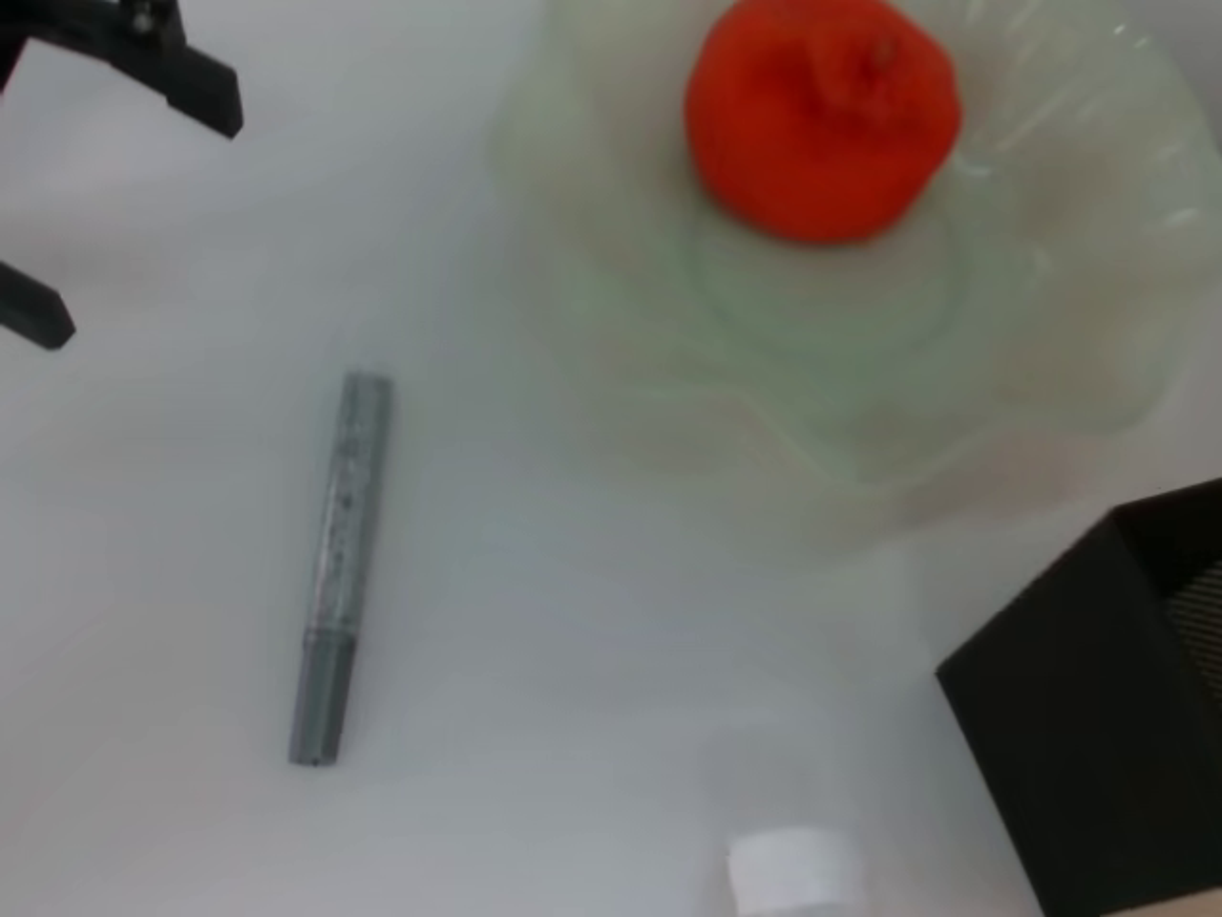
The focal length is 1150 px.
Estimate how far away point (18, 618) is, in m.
0.30
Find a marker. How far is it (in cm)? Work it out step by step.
Location: (354, 488)
Edge pixels: (312, 764), (370, 375)
Span in pixels = √((370 − 312)² + (764 − 375)²) = 393 px
Physical span ≈ 10.9 cm
Depth = focal length × physical span ÷ span in pixels = 1150 × 10.9 ÷ 393 = 31.9 cm
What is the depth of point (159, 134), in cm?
37.3
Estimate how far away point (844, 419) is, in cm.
34.7
